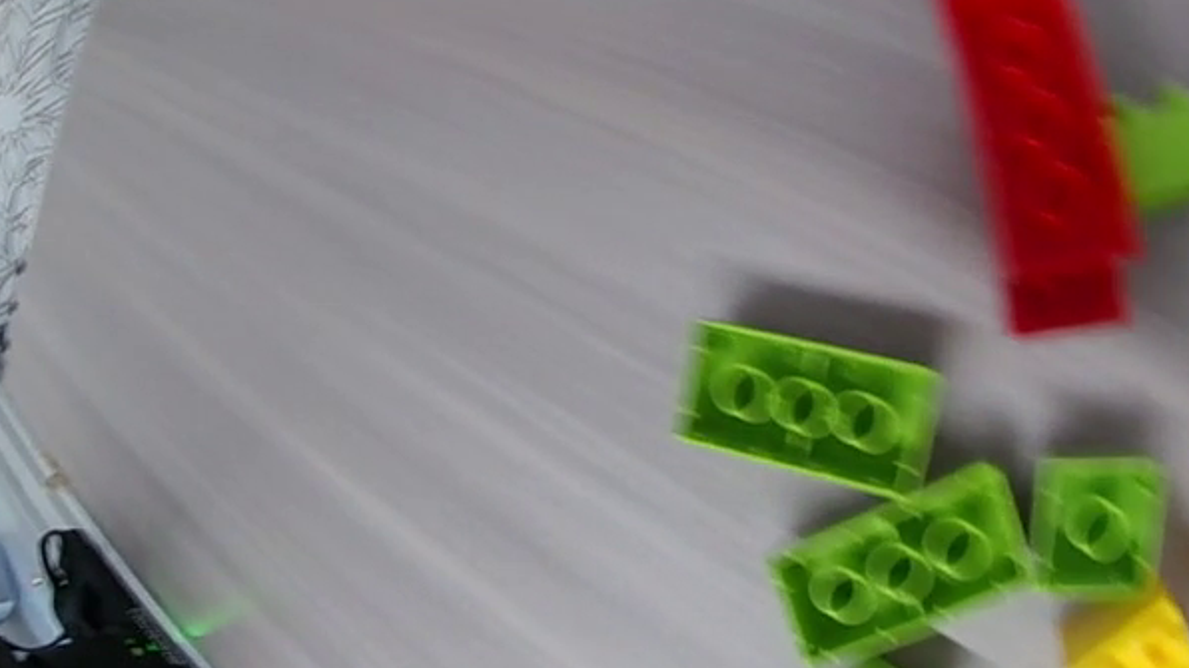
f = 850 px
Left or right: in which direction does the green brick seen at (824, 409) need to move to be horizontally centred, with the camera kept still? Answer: Left.
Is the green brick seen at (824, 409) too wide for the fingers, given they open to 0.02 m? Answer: Yep.
